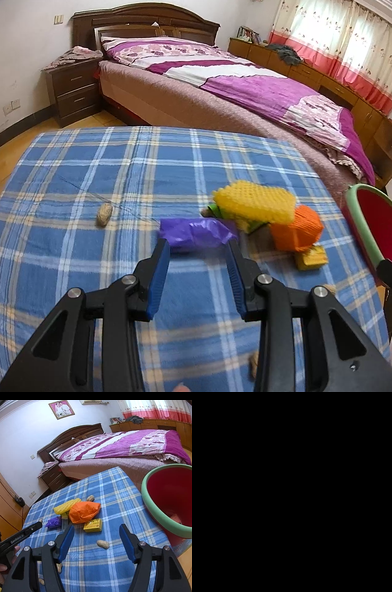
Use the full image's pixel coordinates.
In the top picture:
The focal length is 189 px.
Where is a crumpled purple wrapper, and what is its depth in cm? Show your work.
Position in the image: (197, 233)
Opposite edges: (158, 236), (232, 232)
Size in the image = √((232 − 158)² + (236 − 232)²) = 74 px
Real size ≈ 7.1 cm
Depth = focal length × real size ÷ size in the image = 189 × 7.1 ÷ 74 = 18.1 cm
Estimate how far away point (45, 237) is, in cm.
15.1
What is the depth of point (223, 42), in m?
2.390
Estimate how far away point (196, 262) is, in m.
0.178
